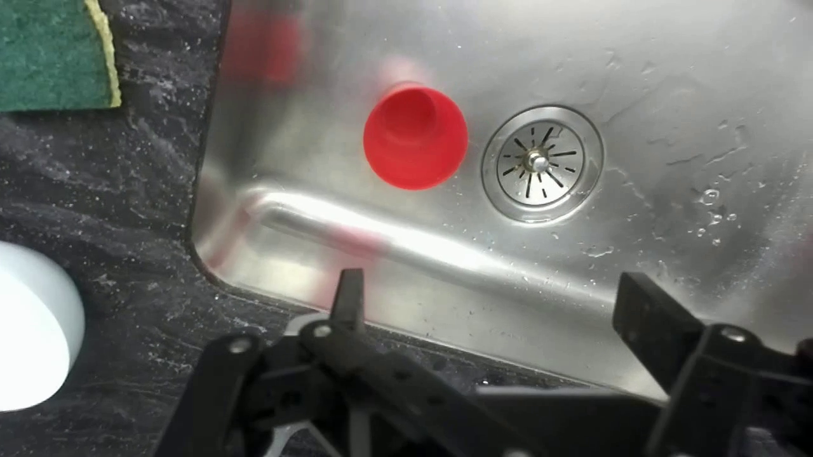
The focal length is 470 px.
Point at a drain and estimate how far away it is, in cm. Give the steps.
Pixel: (543, 159)
Edge pixels: (483, 164), (602, 164)
Size in pixels = 602 - 483 = 119 px
Physical size ≈ 11.0 cm
Distance = focal length · physical size / size in pixels = 470 · 11.0 / 119 = 43.4 cm
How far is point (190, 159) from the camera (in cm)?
28.6
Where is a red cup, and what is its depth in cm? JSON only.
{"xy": [416, 134], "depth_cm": 41.8}
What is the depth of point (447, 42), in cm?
38.7
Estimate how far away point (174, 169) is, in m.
0.288
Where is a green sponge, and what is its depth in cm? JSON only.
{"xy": [58, 68], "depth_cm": 24.4}
